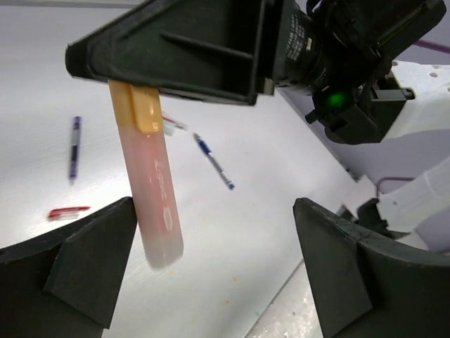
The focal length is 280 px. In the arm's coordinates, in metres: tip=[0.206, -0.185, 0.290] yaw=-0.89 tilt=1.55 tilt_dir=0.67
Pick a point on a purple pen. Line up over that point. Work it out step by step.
Purple pen: at (77, 121)
Spot straight below the gripper: (116, 305)
Error right in the picture ~ -0.123 m
Error up in the picture ~ 0.257 m
Picture right, in the arm's axes = (cos(yaw), sin(yaw)) = (cos(-0.89), sin(-0.89)) = (0.629, -0.777)
Picture up, in the arm's axes = (-sin(yaw), cos(yaw)) = (0.777, 0.629)
Move = error right * picture right + error up * picture up = -0.123 * (0.629, -0.777) + 0.257 * (0.777, 0.629) = (0.122, 0.257) m
Goal = tip + move = (0.206, -0.185) + (0.122, 0.257) = (0.328, 0.072) m
Distance to move = sqrt(0.122**2 + 0.257**2) = 0.284 m
Already lined up (within 0.02 m)? 0.284 >= 0.02, so no
